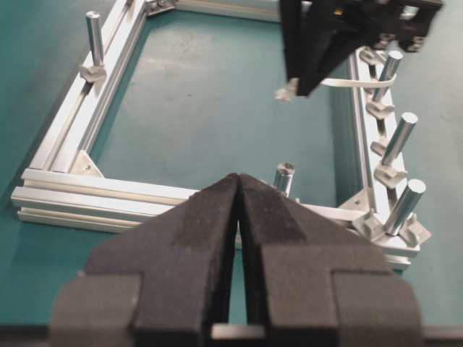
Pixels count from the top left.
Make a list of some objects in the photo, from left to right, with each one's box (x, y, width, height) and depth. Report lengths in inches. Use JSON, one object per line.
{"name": "silver aluminum frame", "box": [12, 0, 408, 270], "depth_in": 13.7}
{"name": "silver metal rod", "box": [86, 11, 18, 56], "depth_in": 15.9}
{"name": "silver metal rod", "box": [273, 163, 22, 34], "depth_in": 11.9}
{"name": "silver mounting clip", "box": [360, 46, 26, 20], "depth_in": 19.0}
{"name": "silver metal rod", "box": [373, 51, 31, 51], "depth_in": 15.8}
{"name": "silver metal rod", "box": [381, 113, 37, 53], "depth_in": 13.7}
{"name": "silver metal rod", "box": [384, 179, 42, 57], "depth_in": 11.9}

